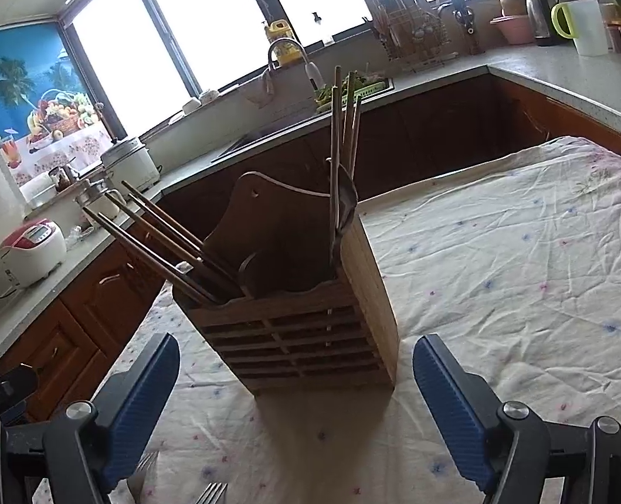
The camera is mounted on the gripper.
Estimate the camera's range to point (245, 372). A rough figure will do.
It's about 1 ft away.
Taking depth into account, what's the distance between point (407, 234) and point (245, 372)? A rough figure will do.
Just about 1 ft.
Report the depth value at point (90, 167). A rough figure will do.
6 ft from the camera.
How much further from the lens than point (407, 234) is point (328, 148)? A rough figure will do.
Something like 3 ft.
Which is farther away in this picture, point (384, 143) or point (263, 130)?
Point (263, 130) is farther.
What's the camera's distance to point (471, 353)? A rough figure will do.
About 1 ft from the camera.
